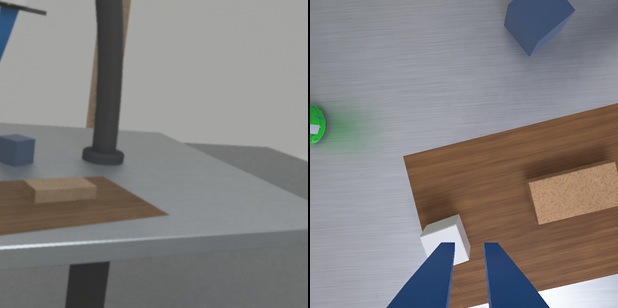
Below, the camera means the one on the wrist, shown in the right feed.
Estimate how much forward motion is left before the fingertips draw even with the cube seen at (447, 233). 14.4 cm
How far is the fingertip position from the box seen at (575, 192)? 20.2 cm
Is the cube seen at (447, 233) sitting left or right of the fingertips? Left
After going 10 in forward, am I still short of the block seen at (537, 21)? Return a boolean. False
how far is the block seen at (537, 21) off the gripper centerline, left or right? Right by 6.8 cm
